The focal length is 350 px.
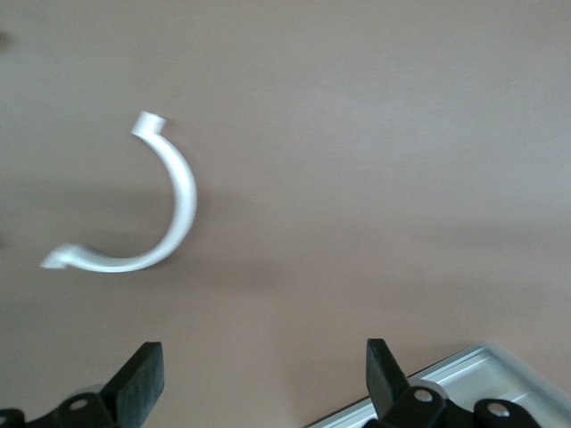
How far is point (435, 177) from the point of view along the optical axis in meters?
0.407

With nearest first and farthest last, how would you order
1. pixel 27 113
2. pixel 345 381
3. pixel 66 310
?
pixel 27 113 < pixel 66 310 < pixel 345 381

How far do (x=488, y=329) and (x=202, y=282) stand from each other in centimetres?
37.6

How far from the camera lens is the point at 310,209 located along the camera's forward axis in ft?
1.309

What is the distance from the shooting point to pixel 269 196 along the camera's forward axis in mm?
392

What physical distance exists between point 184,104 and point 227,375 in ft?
1.067

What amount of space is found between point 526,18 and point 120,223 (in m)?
0.505

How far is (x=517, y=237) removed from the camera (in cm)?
43.4

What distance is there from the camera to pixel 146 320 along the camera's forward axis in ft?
1.327

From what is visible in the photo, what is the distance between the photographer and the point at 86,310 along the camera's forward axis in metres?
0.395

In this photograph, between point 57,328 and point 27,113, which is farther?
point 57,328

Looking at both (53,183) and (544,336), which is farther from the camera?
(544,336)

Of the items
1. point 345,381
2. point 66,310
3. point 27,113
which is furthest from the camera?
point 345,381

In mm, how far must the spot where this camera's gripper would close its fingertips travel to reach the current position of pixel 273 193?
244

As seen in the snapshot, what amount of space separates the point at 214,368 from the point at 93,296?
0.167m

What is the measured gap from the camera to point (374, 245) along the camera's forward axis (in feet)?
1.364

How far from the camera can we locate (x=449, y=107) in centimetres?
39.3

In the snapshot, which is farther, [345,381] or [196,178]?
[345,381]

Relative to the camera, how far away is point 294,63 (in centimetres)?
36.7

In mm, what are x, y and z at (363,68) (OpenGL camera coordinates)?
(82, 163, -375)

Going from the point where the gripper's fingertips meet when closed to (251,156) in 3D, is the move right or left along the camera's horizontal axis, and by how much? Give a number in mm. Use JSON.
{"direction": "left", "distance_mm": 30}

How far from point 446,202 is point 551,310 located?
0.221 meters

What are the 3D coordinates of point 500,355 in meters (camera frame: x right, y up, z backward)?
(0.268, -0.174, -0.434)

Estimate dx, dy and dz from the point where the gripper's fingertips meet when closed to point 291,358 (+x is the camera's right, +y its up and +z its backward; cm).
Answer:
(1.4, -11.4, -26.9)

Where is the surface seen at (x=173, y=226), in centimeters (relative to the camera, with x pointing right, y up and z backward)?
(-12.8, -0.9, -38.6)

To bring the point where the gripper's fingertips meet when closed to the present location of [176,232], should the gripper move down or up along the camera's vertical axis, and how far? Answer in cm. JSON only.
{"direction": "up", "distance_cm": 4.7}

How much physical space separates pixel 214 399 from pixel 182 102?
357mm
